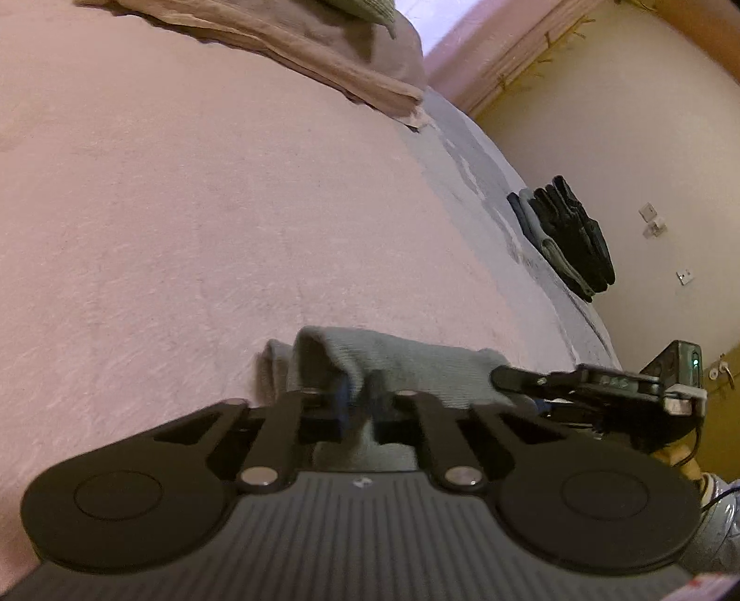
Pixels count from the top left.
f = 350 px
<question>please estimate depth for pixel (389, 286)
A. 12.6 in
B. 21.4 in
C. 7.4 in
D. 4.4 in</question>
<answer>A.</answer>
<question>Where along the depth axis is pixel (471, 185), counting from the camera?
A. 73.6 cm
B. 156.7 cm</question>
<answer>A.</answer>
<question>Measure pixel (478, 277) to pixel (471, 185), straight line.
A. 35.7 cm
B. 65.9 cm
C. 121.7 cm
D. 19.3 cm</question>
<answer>A.</answer>
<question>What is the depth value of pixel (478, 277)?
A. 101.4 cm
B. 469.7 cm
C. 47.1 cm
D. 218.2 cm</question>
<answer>C.</answer>
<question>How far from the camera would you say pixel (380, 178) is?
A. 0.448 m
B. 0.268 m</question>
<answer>A.</answer>
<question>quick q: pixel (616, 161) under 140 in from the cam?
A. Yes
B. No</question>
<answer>A.</answer>
